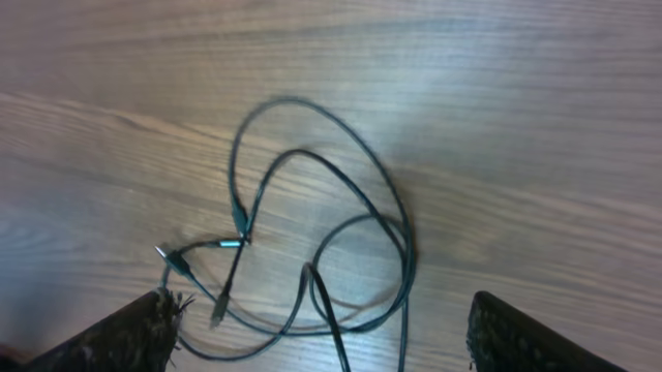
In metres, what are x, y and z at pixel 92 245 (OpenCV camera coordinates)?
(-0.276, 0.071, 0.389)

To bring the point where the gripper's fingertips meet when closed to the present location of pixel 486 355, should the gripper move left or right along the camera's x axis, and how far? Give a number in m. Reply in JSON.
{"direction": "right", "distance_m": 0.041}

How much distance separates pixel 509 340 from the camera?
2.92 inches

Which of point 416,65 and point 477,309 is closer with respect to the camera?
point 477,309

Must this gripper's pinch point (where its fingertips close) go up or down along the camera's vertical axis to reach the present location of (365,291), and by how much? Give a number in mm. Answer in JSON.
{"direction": "down", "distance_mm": 67}

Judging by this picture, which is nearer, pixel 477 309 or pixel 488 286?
pixel 477 309

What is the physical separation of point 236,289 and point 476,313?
0.31 m

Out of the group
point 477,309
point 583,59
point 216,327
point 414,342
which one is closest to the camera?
point 477,309

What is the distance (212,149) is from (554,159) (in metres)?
0.30

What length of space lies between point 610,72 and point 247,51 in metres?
0.29

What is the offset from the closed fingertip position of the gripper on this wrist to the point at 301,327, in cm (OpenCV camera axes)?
(-2.7, 11.1, 24.8)

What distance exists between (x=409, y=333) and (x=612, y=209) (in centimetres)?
19.7

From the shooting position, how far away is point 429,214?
11.47 inches

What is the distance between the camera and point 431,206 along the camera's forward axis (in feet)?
0.95

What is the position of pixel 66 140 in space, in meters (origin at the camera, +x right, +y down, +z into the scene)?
(-0.291, -0.050, 0.370)

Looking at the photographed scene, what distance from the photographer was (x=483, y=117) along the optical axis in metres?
0.27

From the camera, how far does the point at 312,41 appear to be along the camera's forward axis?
288 millimetres

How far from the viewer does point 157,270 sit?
14.69 inches

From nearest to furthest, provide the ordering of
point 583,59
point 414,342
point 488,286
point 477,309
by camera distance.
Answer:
point 477,309 → point 583,59 → point 488,286 → point 414,342

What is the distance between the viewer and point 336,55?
0.28 m

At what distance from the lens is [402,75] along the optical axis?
0.28 metres

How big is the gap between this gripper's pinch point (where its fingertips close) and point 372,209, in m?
0.21

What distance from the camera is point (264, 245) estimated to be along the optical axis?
335 mm

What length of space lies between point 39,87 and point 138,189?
0.523 feet

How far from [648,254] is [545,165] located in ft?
0.34

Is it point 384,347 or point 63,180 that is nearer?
point 384,347

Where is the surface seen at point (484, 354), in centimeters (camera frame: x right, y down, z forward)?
(4.0, 4.4, 8.6)
